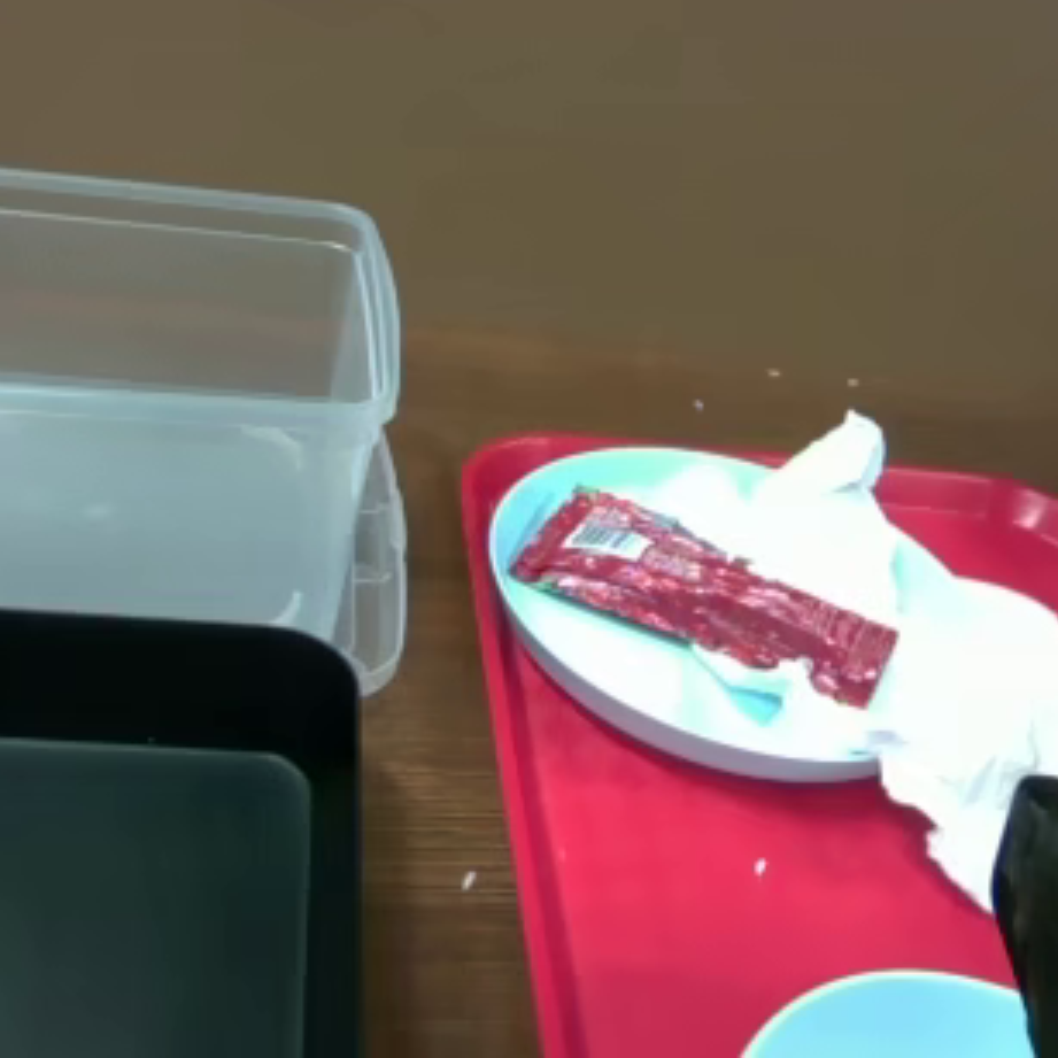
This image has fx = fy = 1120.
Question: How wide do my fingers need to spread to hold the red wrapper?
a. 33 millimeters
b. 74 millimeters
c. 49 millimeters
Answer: a

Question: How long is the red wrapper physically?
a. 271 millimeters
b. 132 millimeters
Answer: b

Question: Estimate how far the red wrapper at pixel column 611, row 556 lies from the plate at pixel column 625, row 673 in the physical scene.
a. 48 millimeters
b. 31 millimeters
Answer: a

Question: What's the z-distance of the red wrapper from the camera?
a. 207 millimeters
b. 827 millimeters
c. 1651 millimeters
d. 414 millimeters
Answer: d

